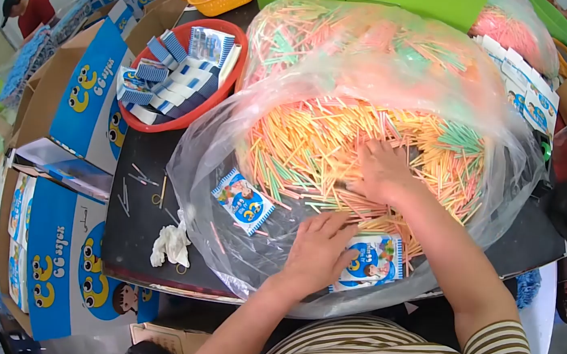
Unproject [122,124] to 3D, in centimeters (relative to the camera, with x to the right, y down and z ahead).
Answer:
(-38.3, -11.5, 49.1)

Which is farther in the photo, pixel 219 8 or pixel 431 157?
pixel 219 8

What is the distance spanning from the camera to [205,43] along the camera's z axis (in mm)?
445

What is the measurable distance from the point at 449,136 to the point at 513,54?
0.455 meters

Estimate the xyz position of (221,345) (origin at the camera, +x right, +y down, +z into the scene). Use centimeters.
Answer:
(-8.9, 21.9, 26.7)

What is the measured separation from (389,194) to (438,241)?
95 mm

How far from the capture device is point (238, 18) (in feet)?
1.972

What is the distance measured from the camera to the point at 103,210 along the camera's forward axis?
443 millimetres

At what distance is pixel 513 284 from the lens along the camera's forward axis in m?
0.331

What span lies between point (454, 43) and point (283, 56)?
359mm

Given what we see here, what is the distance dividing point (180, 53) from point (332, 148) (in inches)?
14.55

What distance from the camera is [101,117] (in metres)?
0.424

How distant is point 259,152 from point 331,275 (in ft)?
0.787

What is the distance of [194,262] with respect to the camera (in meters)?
0.403

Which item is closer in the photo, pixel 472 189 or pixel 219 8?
pixel 472 189

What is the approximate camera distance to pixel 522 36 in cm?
38.3

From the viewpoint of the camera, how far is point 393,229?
379mm

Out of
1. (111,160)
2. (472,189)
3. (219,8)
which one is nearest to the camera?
(472,189)

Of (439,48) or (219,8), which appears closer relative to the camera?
(439,48)

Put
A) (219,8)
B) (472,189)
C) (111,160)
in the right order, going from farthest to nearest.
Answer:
(219,8) → (111,160) → (472,189)

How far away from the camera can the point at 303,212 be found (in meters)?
0.414

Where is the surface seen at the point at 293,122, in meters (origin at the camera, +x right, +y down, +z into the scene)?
(0.016, -0.094, 0.428)

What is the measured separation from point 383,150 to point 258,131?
21.6cm
